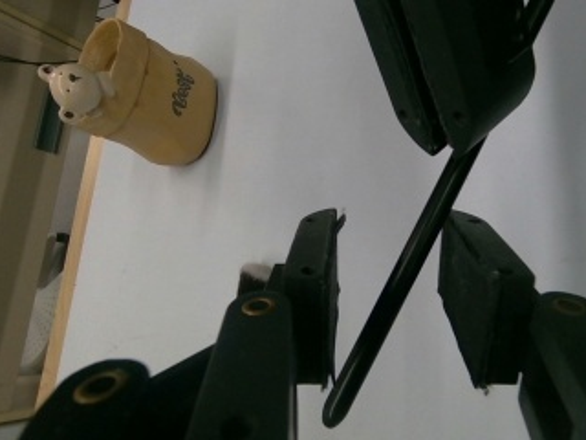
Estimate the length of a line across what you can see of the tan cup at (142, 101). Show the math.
Real size ≈ 7.2 cm
Endpoints: (121, 144), (167, 52)
Apparent size = √((167 - 121)² + (144 - 52)²) = 103 px
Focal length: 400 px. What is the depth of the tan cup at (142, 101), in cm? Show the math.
Depth = focal length · real size / apparent size = 400 · 7.2 / 103 = 28.0 cm
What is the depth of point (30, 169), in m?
1.235
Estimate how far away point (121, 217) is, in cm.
36.2
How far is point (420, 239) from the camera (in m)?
0.094
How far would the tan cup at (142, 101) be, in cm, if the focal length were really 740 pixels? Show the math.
Depth = focal length · real size / apparent size = 740 · 7.2 / 103 = 51.7 cm
